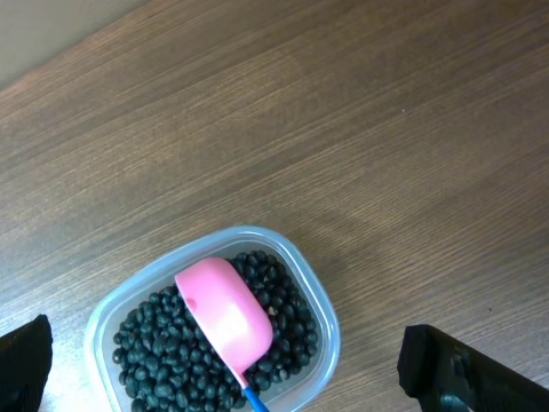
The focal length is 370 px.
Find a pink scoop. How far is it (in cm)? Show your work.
Pixel: (221, 302)
Edge pixels: (193, 264), (259, 357)
Size in the image = sqrt((259 - 193)**2 + (357 - 264)**2) = 114 px
Real size ~ 7.0 cm
Distance from the camera = focal length * real size / size in the image = 370 * 7.0 / 114 = 22.7 cm
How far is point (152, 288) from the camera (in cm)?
25.9
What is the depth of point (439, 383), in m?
0.080
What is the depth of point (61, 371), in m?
0.318
